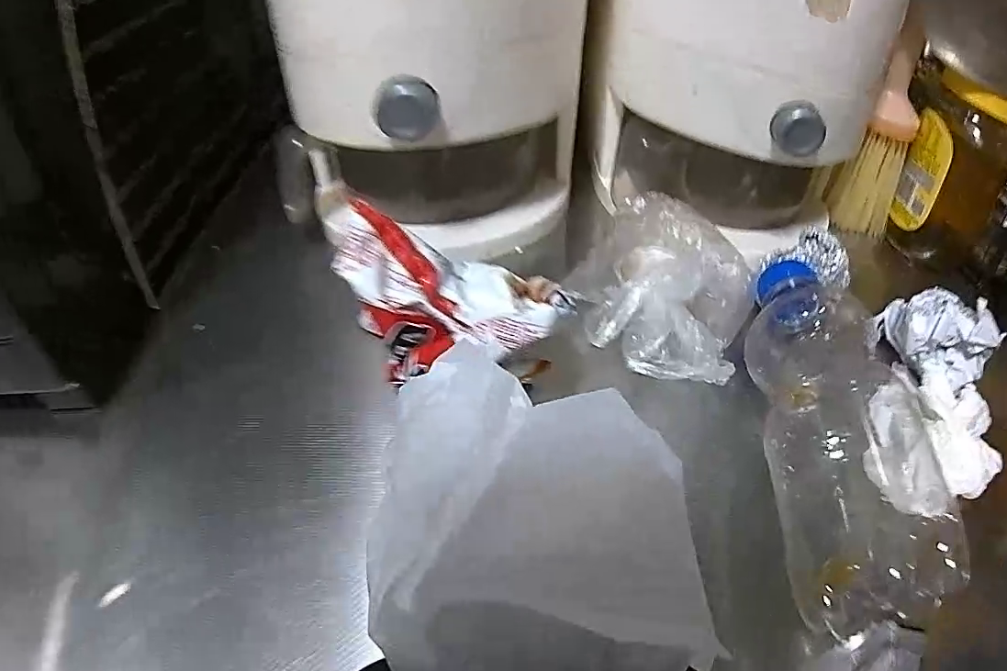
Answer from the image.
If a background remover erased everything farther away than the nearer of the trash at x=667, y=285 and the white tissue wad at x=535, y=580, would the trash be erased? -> yes
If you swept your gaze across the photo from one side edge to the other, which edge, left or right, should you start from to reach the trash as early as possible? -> right
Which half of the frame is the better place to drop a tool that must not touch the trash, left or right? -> left
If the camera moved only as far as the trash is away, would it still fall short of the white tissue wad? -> no
